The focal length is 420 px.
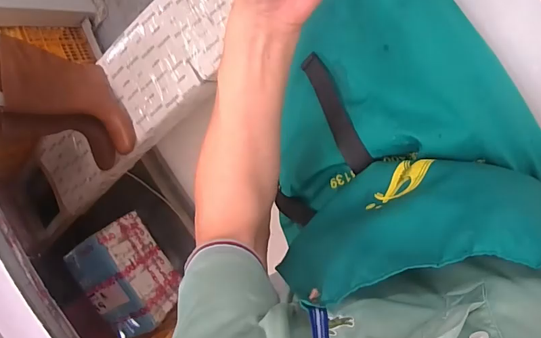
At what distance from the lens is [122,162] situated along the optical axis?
123.3cm

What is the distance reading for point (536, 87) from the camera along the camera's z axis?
0.43 m

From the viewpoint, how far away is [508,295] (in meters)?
0.22

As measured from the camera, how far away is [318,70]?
46.0cm

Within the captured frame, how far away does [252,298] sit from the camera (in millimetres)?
296

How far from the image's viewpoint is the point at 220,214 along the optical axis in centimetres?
36.2

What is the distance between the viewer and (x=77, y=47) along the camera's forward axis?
136.1 cm

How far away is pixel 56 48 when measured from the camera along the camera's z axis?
1250mm

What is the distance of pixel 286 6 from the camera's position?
0.28 meters
